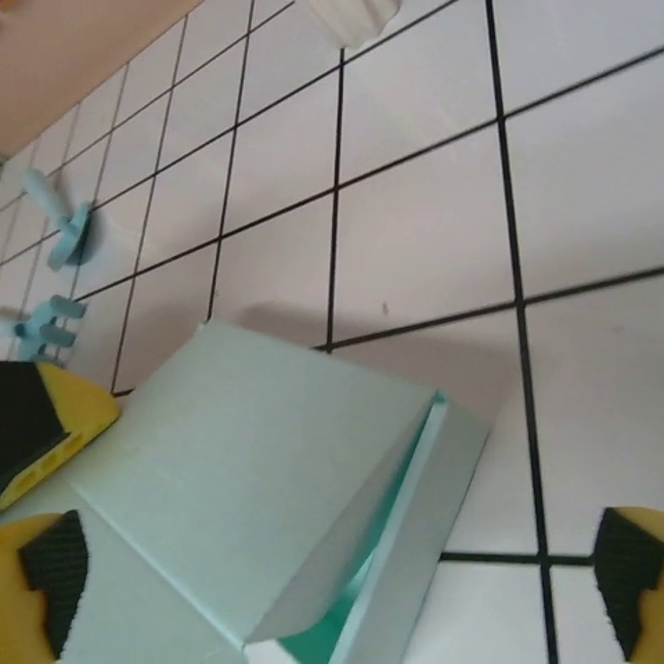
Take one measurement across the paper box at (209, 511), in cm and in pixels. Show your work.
Physical span ~ 15.6 cm
Endpoints: (66, 466), (429, 582)
Span in pixels = sqrt((429 - 66)**2 + (582 - 466)**2) = 381 px
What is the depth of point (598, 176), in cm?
22.6
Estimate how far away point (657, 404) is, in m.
0.19
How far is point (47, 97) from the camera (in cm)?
71.1
